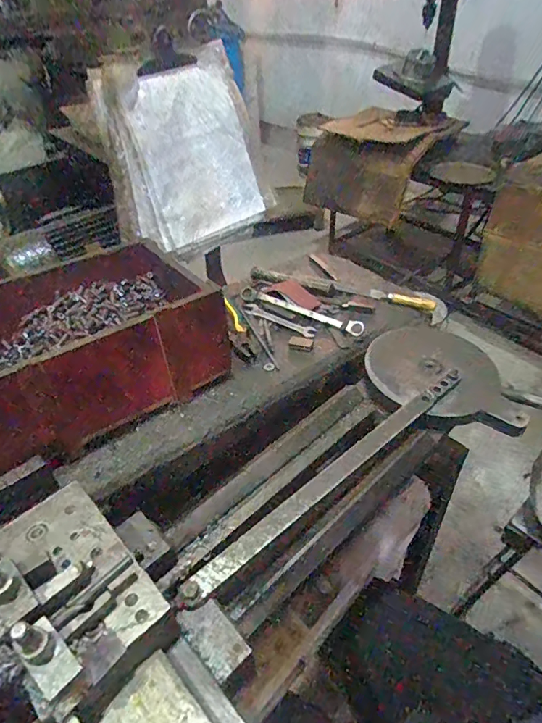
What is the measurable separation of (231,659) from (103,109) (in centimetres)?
76.1

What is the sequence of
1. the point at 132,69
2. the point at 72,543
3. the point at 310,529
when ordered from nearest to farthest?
the point at 72,543 → the point at 310,529 → the point at 132,69

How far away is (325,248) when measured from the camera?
99.0 centimetres

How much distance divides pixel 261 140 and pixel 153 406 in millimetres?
556

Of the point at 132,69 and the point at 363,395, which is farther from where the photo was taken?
the point at 132,69

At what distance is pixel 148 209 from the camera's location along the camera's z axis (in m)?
0.798

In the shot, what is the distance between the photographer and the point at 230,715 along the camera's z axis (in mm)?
367

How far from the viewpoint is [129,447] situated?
0.621m

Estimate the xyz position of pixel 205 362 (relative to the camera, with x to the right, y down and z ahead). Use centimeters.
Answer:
(-10.4, 0.2, 72.0)

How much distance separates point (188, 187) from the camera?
0.820 metres

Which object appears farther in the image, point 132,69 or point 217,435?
point 132,69

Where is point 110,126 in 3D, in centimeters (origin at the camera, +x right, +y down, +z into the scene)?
(-25.7, -37.6, 72.6)

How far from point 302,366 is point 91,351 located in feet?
1.054

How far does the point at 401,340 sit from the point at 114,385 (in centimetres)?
43.9

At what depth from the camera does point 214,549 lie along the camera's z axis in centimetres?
50.8

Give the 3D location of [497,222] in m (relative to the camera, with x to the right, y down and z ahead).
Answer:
(0.353, -0.217, 0.707)

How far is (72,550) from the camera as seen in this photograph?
0.423m

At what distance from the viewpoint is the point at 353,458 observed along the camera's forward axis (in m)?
0.559

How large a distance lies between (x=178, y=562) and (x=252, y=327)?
0.438 meters

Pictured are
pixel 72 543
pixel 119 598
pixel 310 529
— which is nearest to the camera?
pixel 119 598

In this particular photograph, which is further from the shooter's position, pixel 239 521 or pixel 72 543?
pixel 239 521

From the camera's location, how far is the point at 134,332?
68.9cm

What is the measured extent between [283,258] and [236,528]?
2.171 feet
